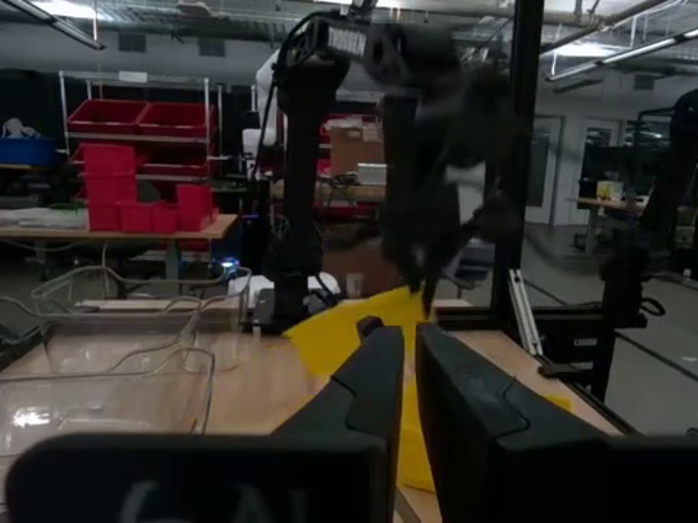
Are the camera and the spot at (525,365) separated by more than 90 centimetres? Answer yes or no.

no

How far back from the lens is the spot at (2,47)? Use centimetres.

approximately 445.7 centimetres

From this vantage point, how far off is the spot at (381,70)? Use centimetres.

approximately 43.5 centimetres

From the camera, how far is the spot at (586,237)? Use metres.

approximately 4.453 metres

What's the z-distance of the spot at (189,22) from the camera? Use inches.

approximately 181.7 inches

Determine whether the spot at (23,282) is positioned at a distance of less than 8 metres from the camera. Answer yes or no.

yes

